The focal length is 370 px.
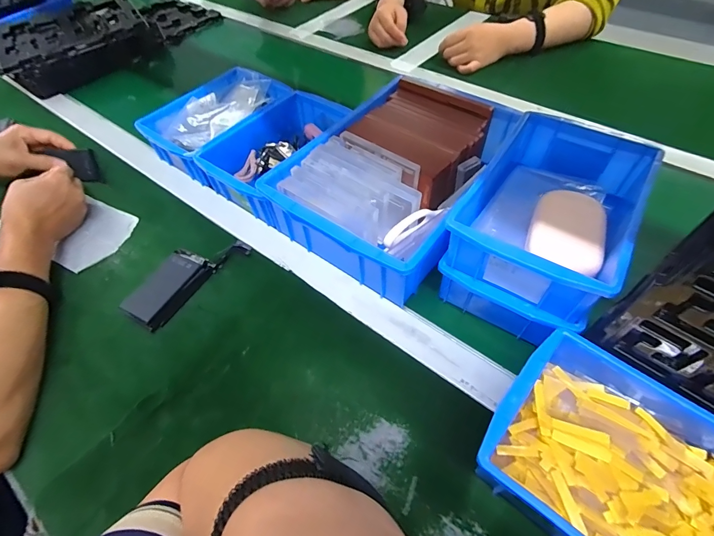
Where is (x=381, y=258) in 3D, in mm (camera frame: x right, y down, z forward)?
(22, -9, 337)

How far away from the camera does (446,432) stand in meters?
0.320

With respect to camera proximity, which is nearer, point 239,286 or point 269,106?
point 239,286

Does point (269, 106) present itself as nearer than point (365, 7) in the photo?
Yes

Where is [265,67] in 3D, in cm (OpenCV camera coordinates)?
(-24.7, -54.3, 99.6)

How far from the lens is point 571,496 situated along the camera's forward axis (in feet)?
0.853

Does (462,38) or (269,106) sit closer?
(269,106)

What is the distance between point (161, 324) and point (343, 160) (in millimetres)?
271

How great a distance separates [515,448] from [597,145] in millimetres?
304

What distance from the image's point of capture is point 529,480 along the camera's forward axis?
27.3cm

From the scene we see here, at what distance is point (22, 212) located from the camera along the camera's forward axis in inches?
16.80

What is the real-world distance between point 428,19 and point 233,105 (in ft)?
1.665

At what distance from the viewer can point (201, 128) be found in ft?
1.834

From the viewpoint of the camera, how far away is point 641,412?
286 mm

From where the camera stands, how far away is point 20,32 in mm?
809

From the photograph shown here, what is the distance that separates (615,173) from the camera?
37.6 cm

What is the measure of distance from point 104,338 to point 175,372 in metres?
0.100

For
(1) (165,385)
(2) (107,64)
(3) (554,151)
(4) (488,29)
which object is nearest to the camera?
(1) (165,385)

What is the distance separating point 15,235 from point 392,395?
1.448 feet

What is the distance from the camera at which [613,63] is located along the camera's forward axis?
0.652 metres

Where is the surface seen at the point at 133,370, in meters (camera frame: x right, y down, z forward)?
(-0.221, 0.102, 0.365)

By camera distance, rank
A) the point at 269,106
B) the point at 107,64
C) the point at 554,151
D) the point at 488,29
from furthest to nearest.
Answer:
1. the point at 107,64
2. the point at 488,29
3. the point at 269,106
4. the point at 554,151
